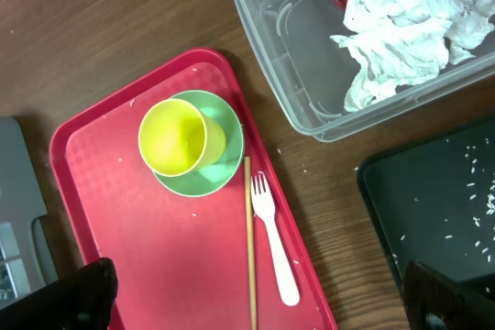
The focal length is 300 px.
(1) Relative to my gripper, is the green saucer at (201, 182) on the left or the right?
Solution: left
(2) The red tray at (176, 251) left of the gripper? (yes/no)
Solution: yes
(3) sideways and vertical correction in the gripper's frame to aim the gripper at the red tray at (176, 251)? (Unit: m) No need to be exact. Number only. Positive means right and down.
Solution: (-0.11, 0.20)
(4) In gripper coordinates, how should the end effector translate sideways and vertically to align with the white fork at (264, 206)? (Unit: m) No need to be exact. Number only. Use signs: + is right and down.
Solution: (0.01, 0.12)
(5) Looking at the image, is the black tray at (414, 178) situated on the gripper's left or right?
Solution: right
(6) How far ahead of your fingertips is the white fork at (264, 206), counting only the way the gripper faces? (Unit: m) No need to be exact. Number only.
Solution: 0.23
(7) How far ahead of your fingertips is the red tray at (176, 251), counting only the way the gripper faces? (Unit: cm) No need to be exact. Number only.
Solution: 24
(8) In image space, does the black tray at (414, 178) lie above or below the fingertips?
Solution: above
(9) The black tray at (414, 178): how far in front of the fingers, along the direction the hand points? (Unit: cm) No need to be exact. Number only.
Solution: 21
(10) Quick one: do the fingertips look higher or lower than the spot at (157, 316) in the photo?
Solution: higher
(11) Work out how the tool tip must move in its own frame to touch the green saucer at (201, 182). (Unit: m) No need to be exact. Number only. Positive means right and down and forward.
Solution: (-0.07, 0.09, 0.23)
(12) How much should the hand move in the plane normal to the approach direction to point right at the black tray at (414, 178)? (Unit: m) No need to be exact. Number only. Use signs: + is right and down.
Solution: (0.17, 0.08)
